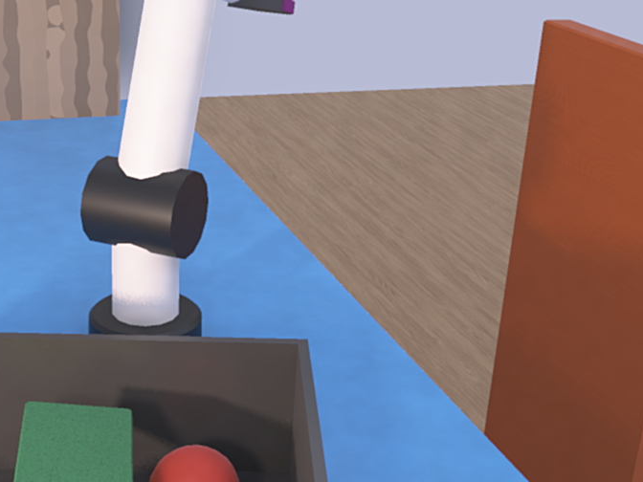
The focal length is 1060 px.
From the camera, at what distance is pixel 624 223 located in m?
1.757

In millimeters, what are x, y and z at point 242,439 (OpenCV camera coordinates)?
(-63, 157, 838)

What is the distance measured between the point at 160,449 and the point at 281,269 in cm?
42.5

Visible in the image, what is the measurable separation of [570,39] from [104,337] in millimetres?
1281

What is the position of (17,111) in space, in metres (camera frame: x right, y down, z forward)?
(-0.492, -0.210, 1.706)

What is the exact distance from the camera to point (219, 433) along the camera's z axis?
0.834 meters

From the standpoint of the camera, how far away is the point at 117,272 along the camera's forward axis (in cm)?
99.2

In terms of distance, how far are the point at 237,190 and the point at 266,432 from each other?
673 millimetres

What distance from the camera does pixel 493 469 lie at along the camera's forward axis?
2.894 ft

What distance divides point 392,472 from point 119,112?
1.067m

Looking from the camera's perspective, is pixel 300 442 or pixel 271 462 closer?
pixel 300 442

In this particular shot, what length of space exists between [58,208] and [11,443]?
583mm

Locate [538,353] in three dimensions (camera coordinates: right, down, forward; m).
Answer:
(0.415, 0.215, 2.030)

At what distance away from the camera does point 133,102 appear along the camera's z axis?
0.965 metres

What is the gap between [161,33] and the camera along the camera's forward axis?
95.3 cm

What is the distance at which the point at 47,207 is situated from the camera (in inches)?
53.75

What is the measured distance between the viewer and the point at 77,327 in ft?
3.493

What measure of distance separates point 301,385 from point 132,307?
0.949ft

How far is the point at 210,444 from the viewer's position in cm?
83.7
